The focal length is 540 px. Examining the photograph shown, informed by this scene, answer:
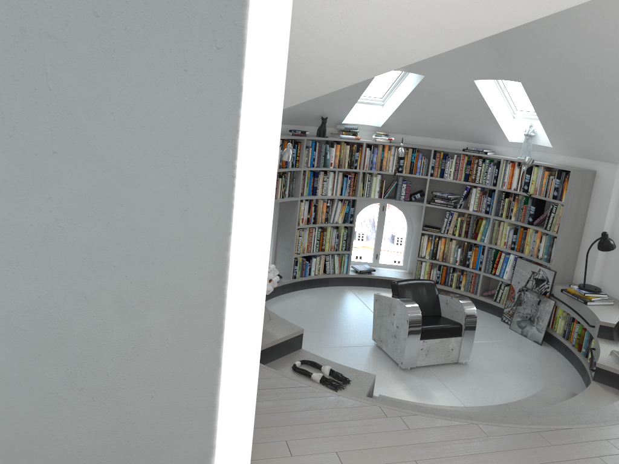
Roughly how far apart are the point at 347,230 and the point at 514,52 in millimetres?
3192

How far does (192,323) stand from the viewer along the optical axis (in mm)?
2155

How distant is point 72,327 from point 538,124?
6.16 m

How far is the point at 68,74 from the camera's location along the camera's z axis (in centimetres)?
182

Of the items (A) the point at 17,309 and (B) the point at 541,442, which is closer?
(A) the point at 17,309

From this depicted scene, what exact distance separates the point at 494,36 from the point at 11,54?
4614mm

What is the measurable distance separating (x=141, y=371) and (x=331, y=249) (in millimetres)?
5337

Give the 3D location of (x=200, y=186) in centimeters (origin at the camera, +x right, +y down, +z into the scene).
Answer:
(-42, -11, 204)

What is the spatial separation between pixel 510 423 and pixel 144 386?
2.59 m

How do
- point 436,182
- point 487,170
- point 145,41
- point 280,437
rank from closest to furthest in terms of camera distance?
point 145,41, point 280,437, point 487,170, point 436,182

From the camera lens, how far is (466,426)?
3206mm

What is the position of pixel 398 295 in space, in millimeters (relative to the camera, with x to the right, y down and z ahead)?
(945, 846, 5676)

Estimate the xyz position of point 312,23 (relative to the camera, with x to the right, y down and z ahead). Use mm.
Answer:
(18, -1051, 2921)

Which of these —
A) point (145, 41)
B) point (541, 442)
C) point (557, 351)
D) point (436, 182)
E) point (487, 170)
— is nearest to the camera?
point (145, 41)

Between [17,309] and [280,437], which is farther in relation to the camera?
[280,437]

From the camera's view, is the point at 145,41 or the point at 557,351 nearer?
the point at 145,41

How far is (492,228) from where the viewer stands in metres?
7.05

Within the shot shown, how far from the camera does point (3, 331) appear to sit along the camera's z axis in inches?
77.1

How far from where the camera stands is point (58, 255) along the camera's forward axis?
1.95 metres

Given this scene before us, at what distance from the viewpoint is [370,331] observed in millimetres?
6136

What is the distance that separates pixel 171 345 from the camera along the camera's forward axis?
7.06ft

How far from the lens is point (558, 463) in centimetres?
295

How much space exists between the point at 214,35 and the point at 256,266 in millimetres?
899
